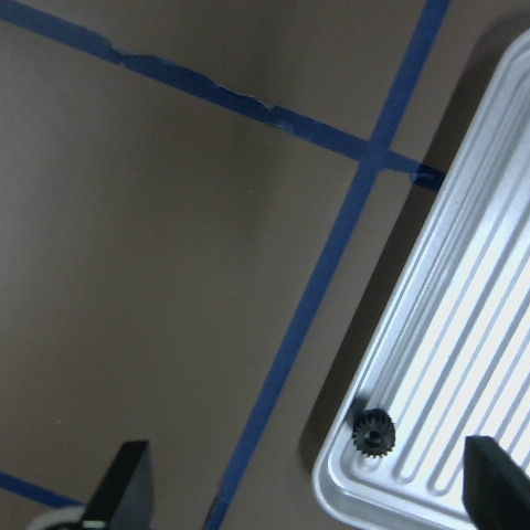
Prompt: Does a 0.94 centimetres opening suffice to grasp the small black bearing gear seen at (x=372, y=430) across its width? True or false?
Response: False

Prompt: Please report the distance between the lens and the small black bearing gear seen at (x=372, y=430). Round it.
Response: 25 centimetres

